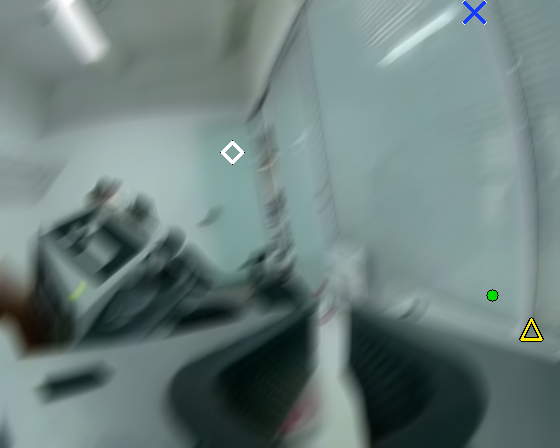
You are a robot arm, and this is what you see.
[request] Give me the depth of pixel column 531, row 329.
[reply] The z-distance from the camera to pixel column 531, row 329 is 36 cm.
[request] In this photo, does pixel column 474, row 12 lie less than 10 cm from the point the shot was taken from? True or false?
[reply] False.
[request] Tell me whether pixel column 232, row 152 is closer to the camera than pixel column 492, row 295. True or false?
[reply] False.
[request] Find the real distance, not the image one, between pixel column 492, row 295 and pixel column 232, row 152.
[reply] Straight-line distance, pixel column 492, row 295 to pixel column 232, row 152: 299 cm.
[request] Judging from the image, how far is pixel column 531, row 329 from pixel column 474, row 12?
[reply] The estimated distance from pixel column 474, row 12 to pixel column 531, row 329 is 81 cm.
